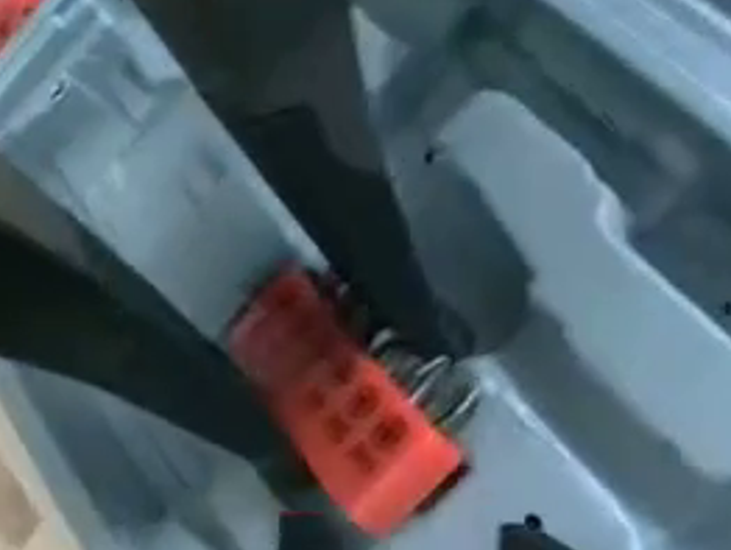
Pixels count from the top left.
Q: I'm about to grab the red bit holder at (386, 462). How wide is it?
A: Approximately 1.8 centimetres.
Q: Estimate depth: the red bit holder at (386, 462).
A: The depth is 13.2 centimetres.
